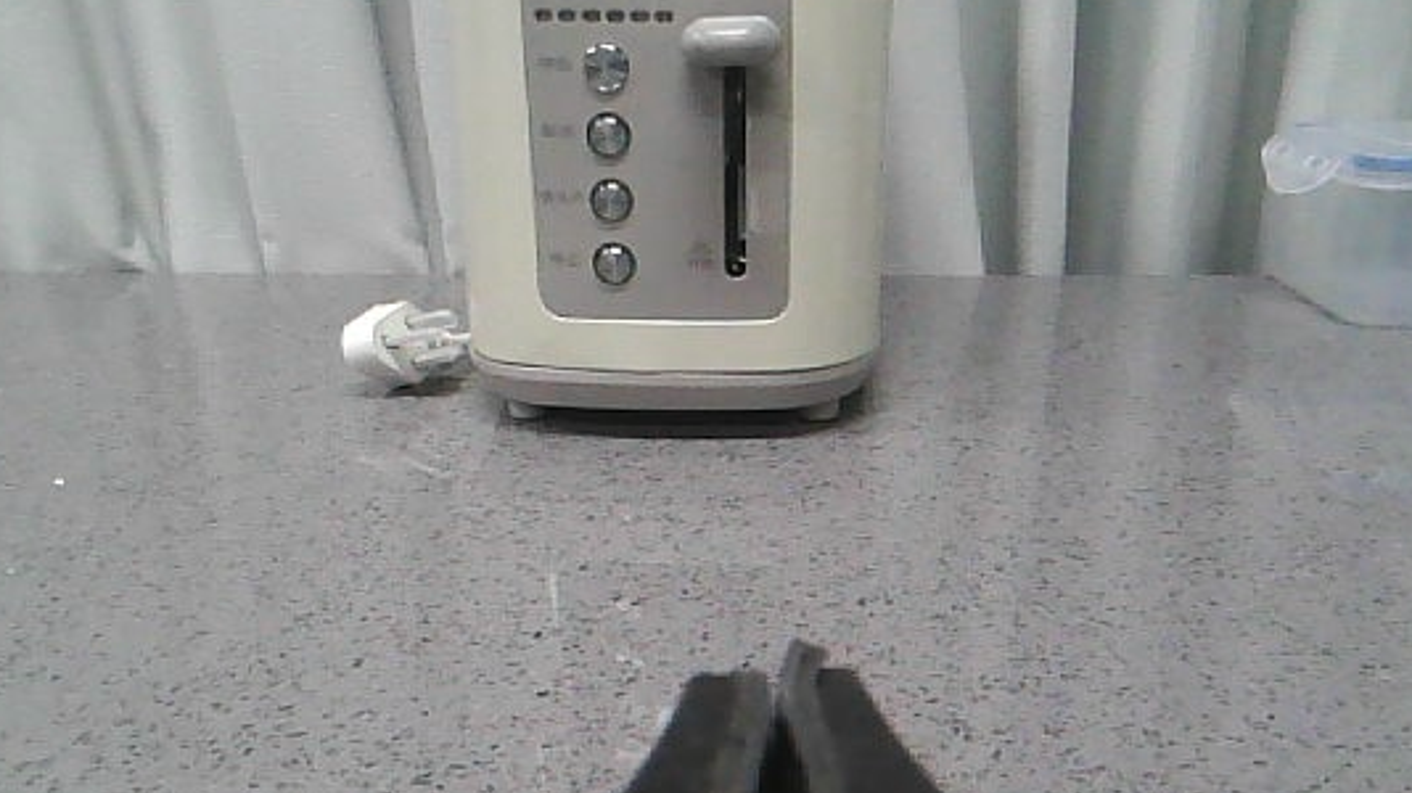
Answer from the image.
Tell me the width of the white plug at pixel [400, 344] in the real world. around 0.042 m
